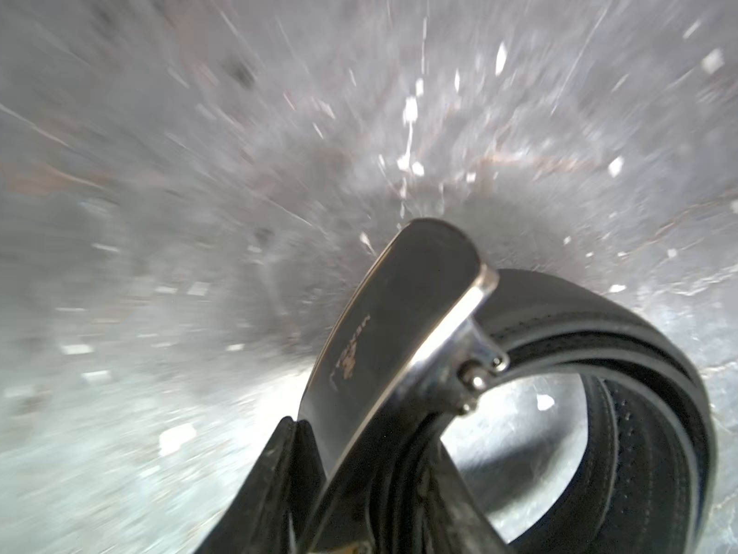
Find the depth of pixel column 135, row 105. No need to be exact.
~10 cm.
Estimate how far from the lens pixel column 620, row 273 is. No need to be exact.
~14 cm.
How far are pixel column 135, row 105 and pixel column 407, row 88 from each other? No need to be exact.
~10 cm.
is pixel column 310, row 86 closer than 5 cm to the camera
(Y/N)
N.
how far is it pixel column 114, row 191 to pixel column 202, row 279
No need to be exact.
~4 cm.
In this picture, how far from the camera is pixel column 154, row 391? No need to be exact.
~12 cm.
